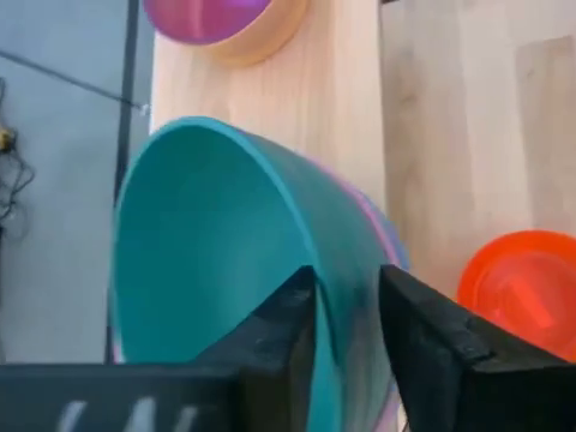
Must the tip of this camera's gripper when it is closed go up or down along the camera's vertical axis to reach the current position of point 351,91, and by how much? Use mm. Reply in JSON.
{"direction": "up", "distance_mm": 101}

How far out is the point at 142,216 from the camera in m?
0.177

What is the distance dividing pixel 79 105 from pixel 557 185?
204.2cm

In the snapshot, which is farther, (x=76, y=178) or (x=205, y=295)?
(x=76, y=178)

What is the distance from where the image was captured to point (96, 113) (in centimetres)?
183.4

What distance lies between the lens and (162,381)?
3.6cm

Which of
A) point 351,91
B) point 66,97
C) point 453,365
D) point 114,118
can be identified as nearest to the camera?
point 453,365

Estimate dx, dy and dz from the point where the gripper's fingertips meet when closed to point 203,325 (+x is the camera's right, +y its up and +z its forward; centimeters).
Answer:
(-5.9, -3.3, 8.5)

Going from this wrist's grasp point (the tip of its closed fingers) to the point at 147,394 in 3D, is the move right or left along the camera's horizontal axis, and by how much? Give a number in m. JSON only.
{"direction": "left", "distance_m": 0.031}

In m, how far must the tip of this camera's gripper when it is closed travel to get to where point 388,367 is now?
0.035

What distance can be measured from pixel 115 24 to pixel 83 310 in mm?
1305

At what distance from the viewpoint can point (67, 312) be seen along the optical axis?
5.707 feet

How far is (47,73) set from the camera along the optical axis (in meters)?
2.032

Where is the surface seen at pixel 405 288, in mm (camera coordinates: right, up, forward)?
(27, -17, 87)

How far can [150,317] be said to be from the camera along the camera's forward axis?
0.181 m

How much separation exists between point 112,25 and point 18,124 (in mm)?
715

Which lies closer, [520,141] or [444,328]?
[444,328]

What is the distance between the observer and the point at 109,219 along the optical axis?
5.599 feet

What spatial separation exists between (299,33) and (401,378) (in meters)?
0.250

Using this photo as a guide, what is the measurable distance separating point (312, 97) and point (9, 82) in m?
2.492

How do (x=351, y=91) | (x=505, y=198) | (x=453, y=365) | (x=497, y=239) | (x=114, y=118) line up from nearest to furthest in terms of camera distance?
(x=453, y=365)
(x=351, y=91)
(x=497, y=239)
(x=505, y=198)
(x=114, y=118)

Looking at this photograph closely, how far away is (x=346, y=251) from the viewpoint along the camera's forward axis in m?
0.111

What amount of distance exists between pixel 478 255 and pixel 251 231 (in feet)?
0.703

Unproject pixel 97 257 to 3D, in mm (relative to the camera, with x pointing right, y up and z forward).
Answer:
(-805, -177, 1707)

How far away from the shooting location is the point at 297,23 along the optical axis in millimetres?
274

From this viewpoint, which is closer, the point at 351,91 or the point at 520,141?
the point at 351,91

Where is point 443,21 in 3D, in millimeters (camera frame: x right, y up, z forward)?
(156, 195, 378)
